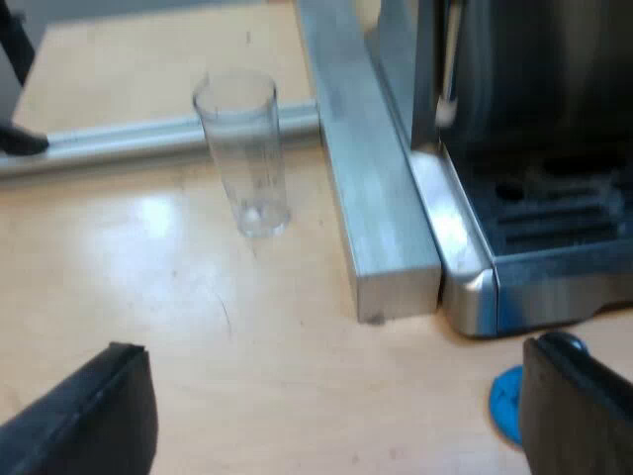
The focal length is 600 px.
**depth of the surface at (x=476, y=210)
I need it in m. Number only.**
0.409

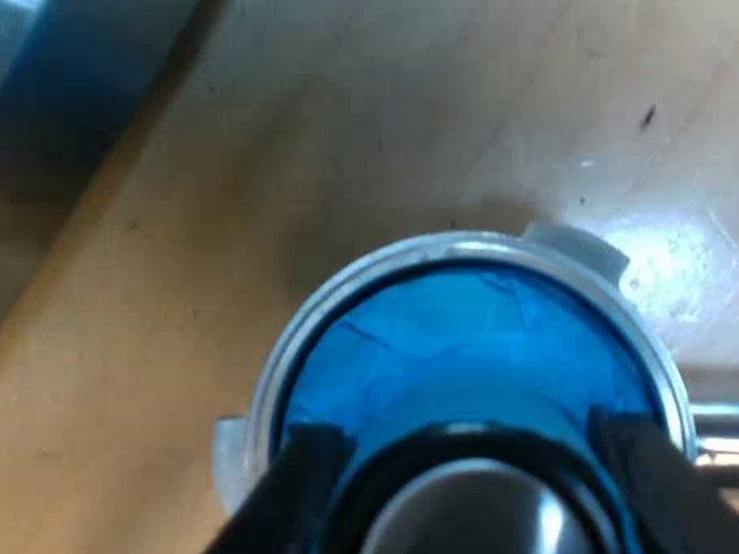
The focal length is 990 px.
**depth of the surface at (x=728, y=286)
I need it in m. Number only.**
0.158

